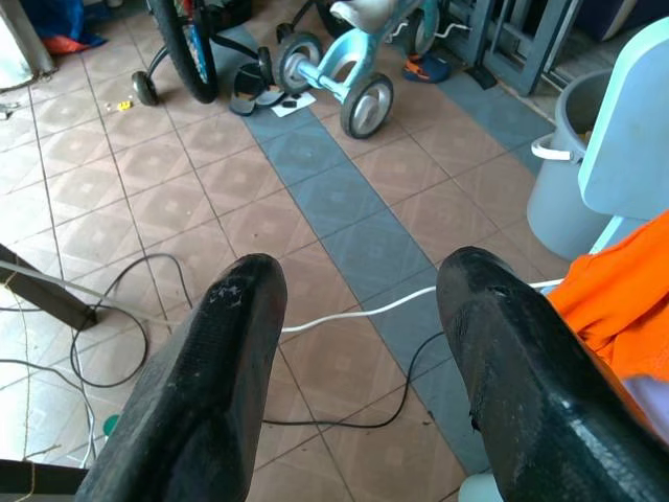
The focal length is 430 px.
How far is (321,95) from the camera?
1292 millimetres

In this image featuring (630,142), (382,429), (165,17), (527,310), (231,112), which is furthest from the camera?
(231,112)

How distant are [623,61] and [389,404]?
67.7cm

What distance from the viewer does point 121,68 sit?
1437 millimetres

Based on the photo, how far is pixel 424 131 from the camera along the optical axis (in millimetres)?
1188

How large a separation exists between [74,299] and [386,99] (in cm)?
88.6

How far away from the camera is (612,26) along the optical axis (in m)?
1.263

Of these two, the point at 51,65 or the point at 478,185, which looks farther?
the point at 51,65

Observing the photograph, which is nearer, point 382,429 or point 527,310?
point 527,310

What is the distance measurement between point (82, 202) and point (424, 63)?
1.054m

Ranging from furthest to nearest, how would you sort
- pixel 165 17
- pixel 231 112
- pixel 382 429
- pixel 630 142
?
pixel 231 112 → pixel 165 17 → pixel 382 429 → pixel 630 142

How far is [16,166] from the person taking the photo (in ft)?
4.037

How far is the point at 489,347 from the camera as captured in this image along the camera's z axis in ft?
0.239

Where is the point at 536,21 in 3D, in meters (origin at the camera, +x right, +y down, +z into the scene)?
(0.542, -0.620, 1.154)

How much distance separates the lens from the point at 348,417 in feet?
2.707

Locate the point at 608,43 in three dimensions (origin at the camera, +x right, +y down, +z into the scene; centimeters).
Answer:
(84.6, -64.2, 132.3)

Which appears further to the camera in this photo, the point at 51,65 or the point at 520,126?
the point at 51,65

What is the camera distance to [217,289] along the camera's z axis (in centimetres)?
7.5

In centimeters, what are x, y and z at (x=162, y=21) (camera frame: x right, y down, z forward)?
(-41.9, -54.9, 102.2)

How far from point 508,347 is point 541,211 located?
968mm

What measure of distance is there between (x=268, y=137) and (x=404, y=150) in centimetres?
38.5

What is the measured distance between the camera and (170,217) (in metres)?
1.094

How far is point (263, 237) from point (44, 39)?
117.0cm
